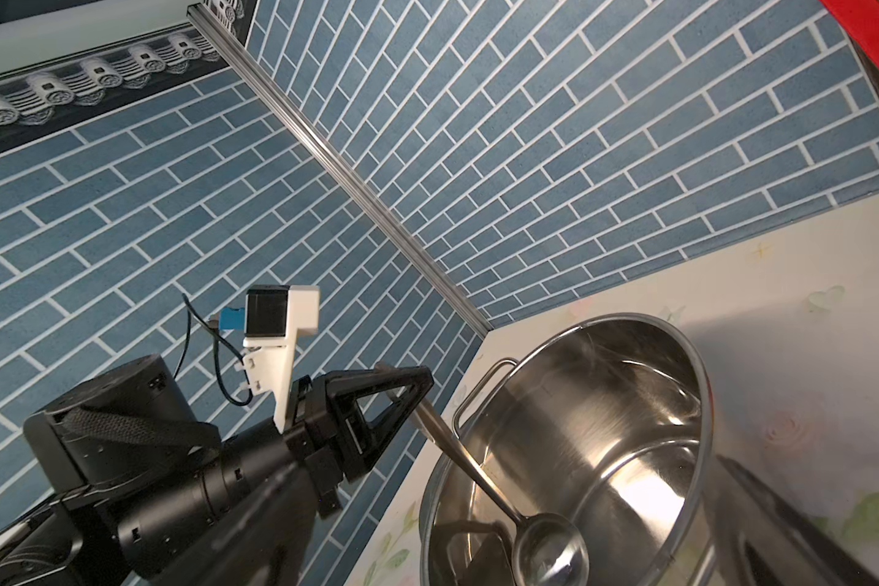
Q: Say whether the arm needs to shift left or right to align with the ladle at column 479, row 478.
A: Should be left.
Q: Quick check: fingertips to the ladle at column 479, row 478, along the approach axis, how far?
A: Looks like 7.0 in.
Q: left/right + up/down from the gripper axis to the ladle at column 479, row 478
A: The gripper should go 0.7 in to the left and 9.8 in down.
